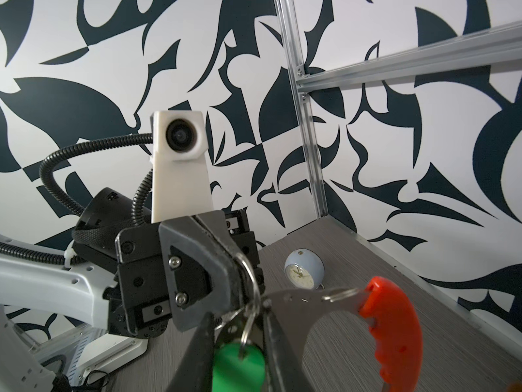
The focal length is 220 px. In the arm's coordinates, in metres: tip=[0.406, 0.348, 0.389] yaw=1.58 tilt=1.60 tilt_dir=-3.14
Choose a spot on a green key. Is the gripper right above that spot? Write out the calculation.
Green key: at (231, 369)
Going straight down, the gripper lands at: (240, 323)
Offset right in the image ≈ -0.004 m
Offset up in the image ≈ -0.014 m
Image right, in the arm's axes = (cos(yaw), sin(yaw)) = (cos(1.58), sin(1.58)) = (-0.009, 1.000)
Image up, in the arm's axes = (-sin(yaw), cos(yaw)) = (-1.000, -0.009)
Move = offset right × image right + offset up × image up = -0.004 × (-0.009, 1.000) + (-0.014) × (-1.000, -0.009) = (0.014, -0.004) m
Target = tip + move = (0.406, 0.348) + (0.014, -0.004) = (0.420, 0.344) m
Distance to move = √(0.014² + (-0.004)²) = 0.015 m
Lined up (within 0.02 m)? 0.015 < 0.02, so yes
